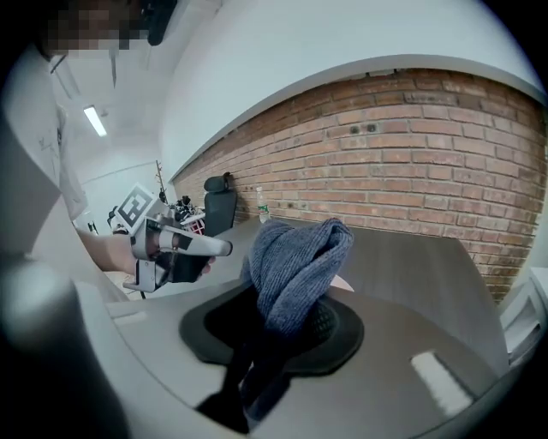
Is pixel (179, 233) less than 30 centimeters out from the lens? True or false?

True.

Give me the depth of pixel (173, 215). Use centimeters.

19.0 centimeters.

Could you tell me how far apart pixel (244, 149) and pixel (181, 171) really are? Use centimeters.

211.2 centimeters.

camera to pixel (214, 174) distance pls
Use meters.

1.295 meters.

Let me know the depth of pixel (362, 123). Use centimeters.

40.3 centimeters.

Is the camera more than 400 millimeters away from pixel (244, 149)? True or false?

True.

